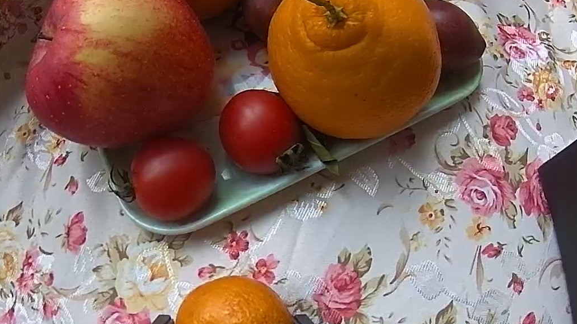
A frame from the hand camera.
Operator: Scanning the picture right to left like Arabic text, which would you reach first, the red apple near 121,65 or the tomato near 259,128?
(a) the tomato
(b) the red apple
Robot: a
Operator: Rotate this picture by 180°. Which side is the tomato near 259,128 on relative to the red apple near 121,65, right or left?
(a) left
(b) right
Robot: a
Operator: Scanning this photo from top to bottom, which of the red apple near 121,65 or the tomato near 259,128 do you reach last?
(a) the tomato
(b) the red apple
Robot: a
